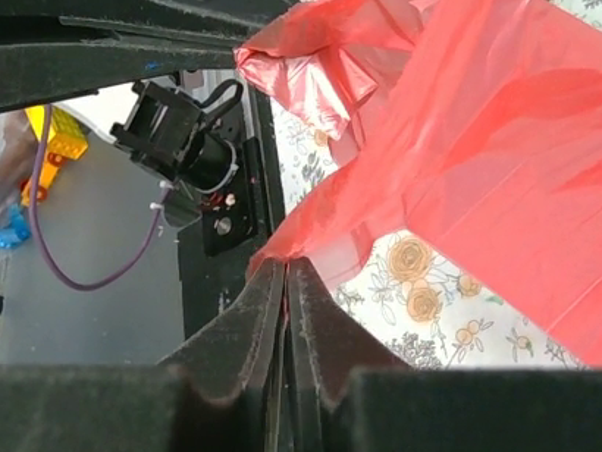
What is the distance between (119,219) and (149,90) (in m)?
0.28

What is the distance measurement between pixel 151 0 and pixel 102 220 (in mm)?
677

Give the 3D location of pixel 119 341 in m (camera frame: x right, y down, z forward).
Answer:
(-0.209, 0.132, 0.668)

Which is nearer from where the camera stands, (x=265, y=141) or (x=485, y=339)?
(x=485, y=339)

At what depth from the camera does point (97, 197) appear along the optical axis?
821 mm

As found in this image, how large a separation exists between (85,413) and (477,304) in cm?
42.4

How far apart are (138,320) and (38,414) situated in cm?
65.6

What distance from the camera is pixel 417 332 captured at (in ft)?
1.48

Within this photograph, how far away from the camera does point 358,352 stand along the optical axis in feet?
0.29

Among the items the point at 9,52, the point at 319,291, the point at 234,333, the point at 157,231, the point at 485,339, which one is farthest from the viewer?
the point at 157,231

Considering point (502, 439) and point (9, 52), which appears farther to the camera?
point (9, 52)

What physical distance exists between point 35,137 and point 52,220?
13.5 centimetres

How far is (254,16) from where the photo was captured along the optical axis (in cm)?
14.9

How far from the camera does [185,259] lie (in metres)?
0.65

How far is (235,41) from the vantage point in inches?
6.00

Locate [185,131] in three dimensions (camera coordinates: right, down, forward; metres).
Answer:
(-0.113, -0.093, 0.562)

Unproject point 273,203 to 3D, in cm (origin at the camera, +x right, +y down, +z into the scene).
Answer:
(-2.8, -2.4, 60.0)

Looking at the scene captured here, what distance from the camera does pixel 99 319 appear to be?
2.323ft

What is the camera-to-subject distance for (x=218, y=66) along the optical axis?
6.32 inches

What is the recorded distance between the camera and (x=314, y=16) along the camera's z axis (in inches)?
5.65

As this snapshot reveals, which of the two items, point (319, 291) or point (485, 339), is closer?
point (319, 291)

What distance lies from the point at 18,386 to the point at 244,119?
653 millimetres

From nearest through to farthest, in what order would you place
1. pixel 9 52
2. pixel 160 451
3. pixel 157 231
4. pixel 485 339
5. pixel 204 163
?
pixel 160 451, pixel 9 52, pixel 485 339, pixel 204 163, pixel 157 231
